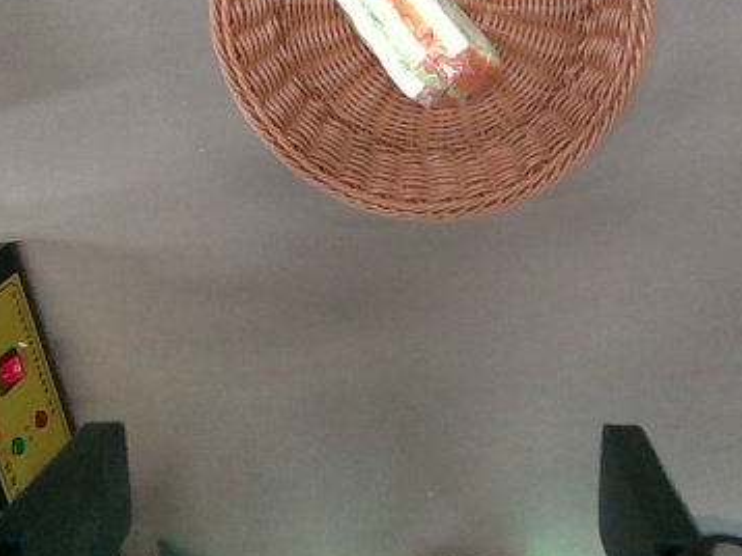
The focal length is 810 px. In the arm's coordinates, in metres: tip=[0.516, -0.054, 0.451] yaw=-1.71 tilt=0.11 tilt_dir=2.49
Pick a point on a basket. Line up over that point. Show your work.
Basket: pixel (262, 115)
Where the gripper would land: (444, 89)
Error right in the picture: about -0.123 m
Error up in the picture: about -0.009 m
Picture right, in the arm's axes = (cos(yaw), sin(yaw)) = (cos(-1.71), sin(-1.71)) = (-0.139, -0.990)
Picture up, in the arm's axes = (-sin(yaw), cos(yaw)) = (0.990, -0.139)
Move = error right * picture right + error up * picture up = -0.123 * (-0.139, -0.990) + (-0.009) * (0.990, -0.139) = (0.008, 0.123) m
Goal = tip + move = (0.516, -0.054) + (0.008, 0.123) = (0.524, 0.069) m
Length of the move = sqrt(0.008^2 + 0.123^2) = 0.123 m
Lined up to begin with (within 0.02 m)? 0.123 >= 0.02, so no
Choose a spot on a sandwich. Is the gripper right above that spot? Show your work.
Sandwich: pixel (407, 9)
Where the gripper would land: (444, 89)
Error right in the picture: about -0.018 m
Error up in the picture: about 0.064 m
Picture right, in the arm's axes = (cos(yaw), sin(yaw)) = (cos(-1.71), sin(-1.71)) = (-0.139, -0.990)
Picture up, in the arm's axes = (-sin(yaw), cos(yaw)) = (0.990, -0.139)
Move = error right * picture right + error up * picture up = -0.018 * (-0.139, -0.990) + 0.064 * (0.990, -0.139) = (0.066, 0.009) m
Goal = tip + move = (0.516, -0.054) + (0.066, 0.009) = (0.582, -0.045) m
Length of the move = sqrt(0.066^2 + 0.009^2) = 0.067 m
Lined up (within 0.02 m)? 0.067 >= 0.02, so no
